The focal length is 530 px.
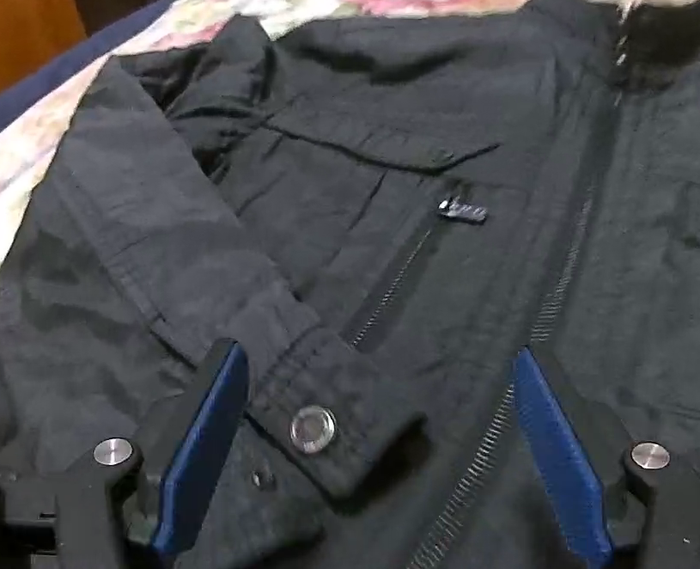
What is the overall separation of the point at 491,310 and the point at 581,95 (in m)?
0.171

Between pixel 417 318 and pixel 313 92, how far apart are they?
0.676 ft

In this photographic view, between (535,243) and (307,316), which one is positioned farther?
(535,243)

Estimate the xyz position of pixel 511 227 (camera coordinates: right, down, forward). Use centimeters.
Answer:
(7.5, -2.6, 23.8)

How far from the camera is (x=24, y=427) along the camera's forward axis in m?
0.175

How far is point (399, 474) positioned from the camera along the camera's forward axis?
0.537 ft

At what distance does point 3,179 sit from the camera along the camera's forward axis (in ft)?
1.342

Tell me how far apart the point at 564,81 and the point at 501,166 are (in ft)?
0.300

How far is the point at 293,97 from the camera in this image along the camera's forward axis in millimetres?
344

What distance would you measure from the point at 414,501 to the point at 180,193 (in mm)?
183

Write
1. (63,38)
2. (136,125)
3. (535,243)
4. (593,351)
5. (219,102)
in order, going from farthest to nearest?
(63,38) → (219,102) → (136,125) → (535,243) → (593,351)

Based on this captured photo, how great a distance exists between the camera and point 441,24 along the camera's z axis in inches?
14.33

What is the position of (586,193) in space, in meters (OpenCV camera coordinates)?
(0.117, -0.043, 0.240)

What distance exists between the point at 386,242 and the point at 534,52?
184mm

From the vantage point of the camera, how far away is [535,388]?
0.104 metres

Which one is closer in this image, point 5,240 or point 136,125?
point 136,125

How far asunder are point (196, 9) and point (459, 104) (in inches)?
20.00

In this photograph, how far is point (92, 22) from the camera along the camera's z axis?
3.650 feet

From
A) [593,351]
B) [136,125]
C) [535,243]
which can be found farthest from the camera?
[136,125]

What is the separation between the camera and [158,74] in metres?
0.350

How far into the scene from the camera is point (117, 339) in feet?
0.701

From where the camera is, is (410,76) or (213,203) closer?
(213,203)

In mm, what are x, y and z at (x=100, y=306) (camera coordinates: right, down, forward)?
(-115, 13, 224)
